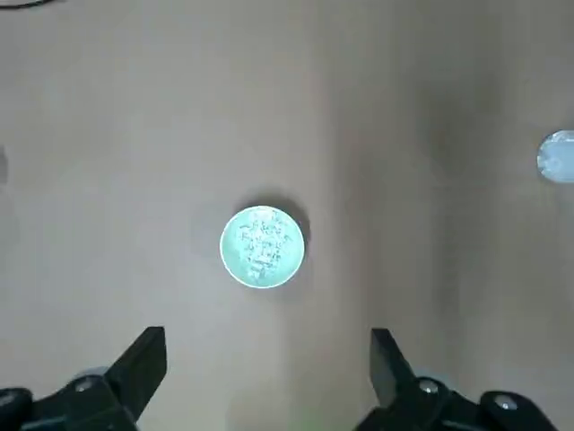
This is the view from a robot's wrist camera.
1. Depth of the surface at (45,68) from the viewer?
The depth is 22.5 inches.
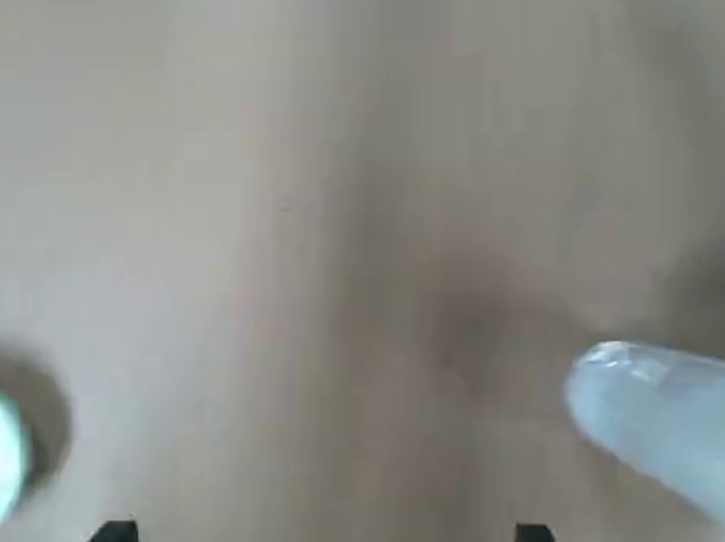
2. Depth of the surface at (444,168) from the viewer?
The depth is 20.7 inches.
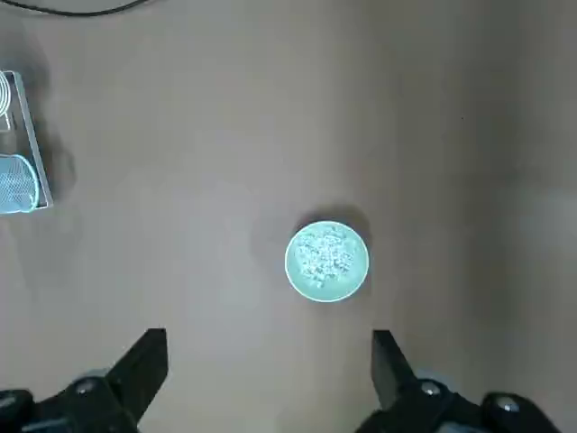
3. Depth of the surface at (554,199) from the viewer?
The depth is 23.0 inches.
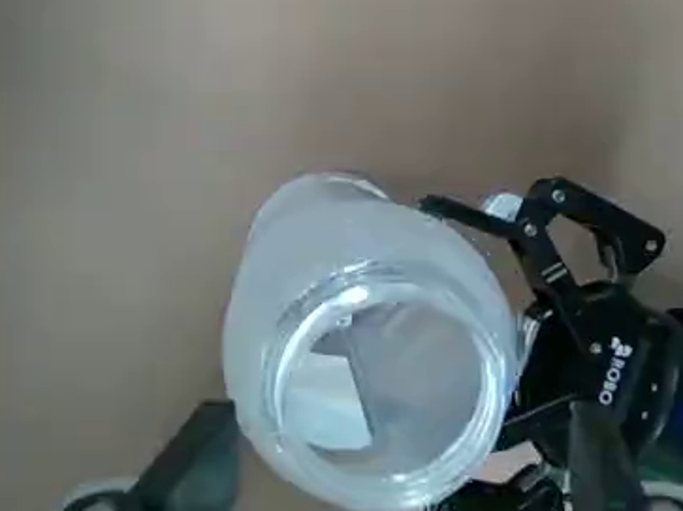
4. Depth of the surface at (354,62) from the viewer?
The depth is 15.7 inches.
